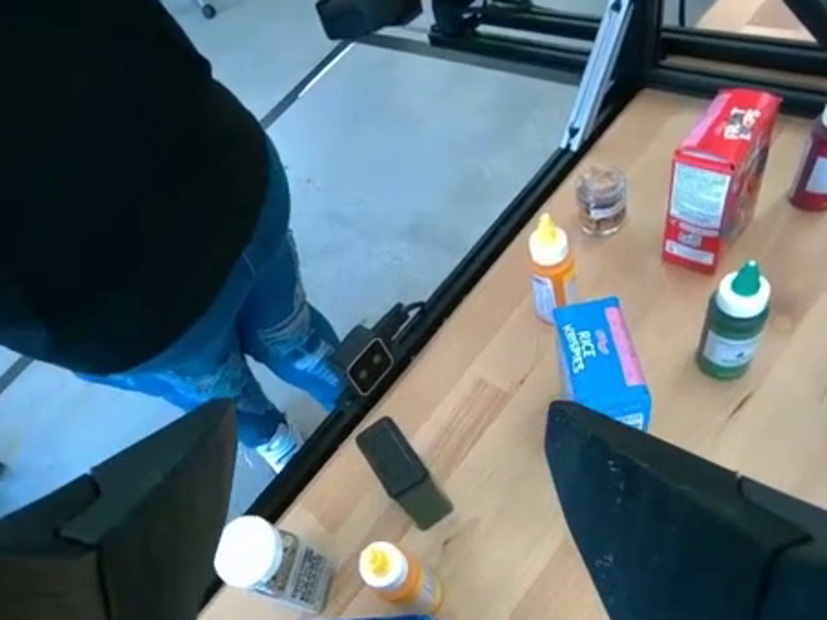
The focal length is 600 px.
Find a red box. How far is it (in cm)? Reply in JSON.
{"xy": [719, 156], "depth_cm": 39.9}
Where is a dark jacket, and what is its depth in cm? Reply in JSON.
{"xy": [44, 222], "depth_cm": 52.2}
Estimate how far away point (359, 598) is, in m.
0.444
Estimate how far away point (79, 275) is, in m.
0.570
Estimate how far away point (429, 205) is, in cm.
183.0
